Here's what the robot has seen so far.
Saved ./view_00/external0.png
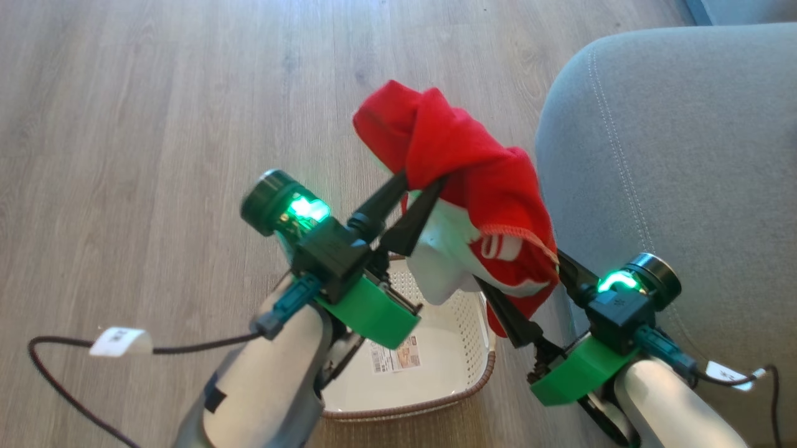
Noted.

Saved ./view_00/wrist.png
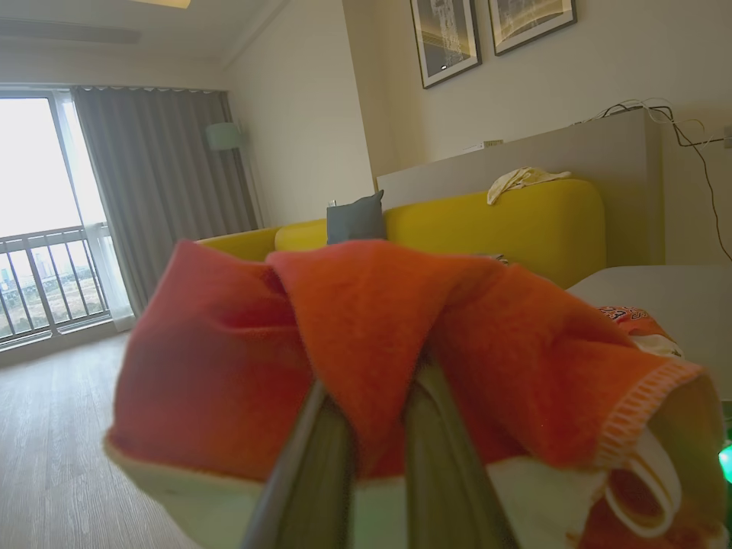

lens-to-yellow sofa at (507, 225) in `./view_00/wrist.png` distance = 1.4 m
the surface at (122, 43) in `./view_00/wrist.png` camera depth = 2.7 m
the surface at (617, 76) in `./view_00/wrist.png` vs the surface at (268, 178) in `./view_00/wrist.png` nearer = The surface at (617, 76) in `./view_00/wrist.png`
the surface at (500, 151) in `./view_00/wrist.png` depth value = 1.6 m
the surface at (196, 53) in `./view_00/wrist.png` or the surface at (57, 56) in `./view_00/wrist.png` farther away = The surface at (196, 53) in `./view_00/wrist.png`
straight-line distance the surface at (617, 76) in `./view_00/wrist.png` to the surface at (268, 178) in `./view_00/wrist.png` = 2.7 m
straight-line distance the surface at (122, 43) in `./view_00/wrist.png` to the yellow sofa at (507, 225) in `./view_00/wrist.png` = 3.0 m
